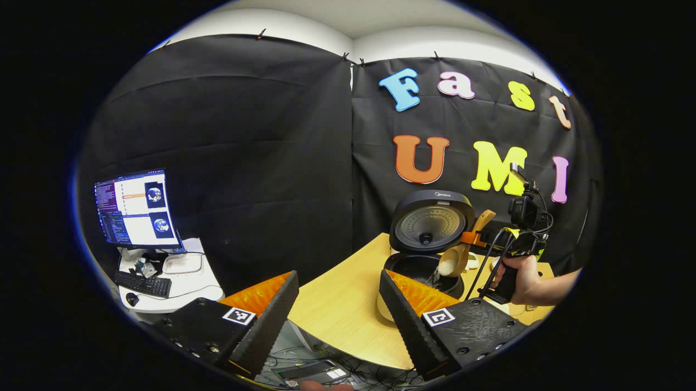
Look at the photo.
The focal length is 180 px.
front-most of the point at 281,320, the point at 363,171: The point at 281,320.
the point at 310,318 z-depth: 34.8 cm.
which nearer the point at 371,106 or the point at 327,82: The point at 327,82.
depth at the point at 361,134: 104.7 cm.
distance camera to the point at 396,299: 9.9 cm.
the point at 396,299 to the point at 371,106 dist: 115.5 cm.
